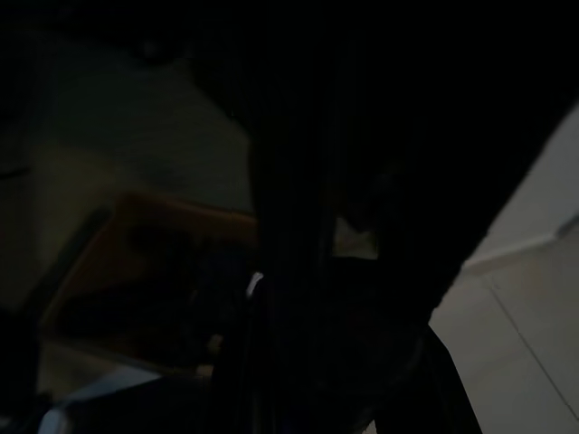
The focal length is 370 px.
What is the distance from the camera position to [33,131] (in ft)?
2.429

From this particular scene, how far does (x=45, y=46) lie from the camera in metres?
0.755

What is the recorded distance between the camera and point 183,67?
75.5cm

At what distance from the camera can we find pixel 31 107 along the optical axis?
0.744m

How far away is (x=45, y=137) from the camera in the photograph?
2.422 ft

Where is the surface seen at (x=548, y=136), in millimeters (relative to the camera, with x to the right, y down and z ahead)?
(34, -10, 48)

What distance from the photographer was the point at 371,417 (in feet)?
0.225

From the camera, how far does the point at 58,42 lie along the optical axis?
2.486ft

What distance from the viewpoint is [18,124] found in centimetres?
74.2

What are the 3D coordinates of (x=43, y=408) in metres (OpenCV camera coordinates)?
(-0.240, 0.191, 0.355)

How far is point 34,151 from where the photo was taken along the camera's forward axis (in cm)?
73.3

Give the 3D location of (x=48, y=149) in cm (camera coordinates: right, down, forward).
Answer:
(-48.8, -12.7, 73.4)
